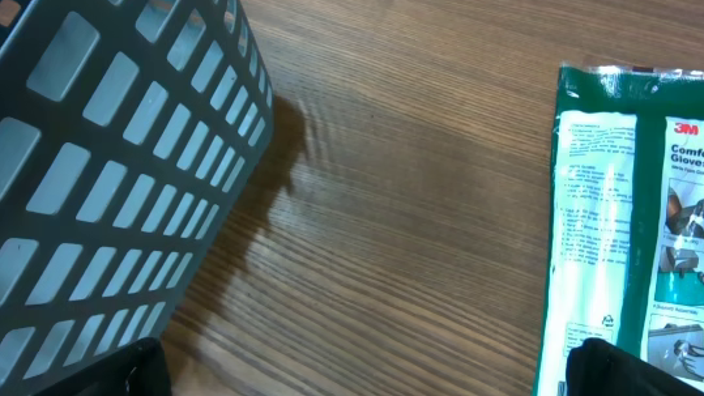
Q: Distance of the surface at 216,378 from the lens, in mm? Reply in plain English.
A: That's 318 millimeters.
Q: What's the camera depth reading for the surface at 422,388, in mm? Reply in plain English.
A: About 296 millimeters from the camera.
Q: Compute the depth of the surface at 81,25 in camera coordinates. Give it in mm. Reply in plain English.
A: It's 134 millimeters away.
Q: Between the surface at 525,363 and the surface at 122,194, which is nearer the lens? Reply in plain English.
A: That would be the surface at 122,194.
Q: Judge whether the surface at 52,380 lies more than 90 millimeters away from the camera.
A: Yes.
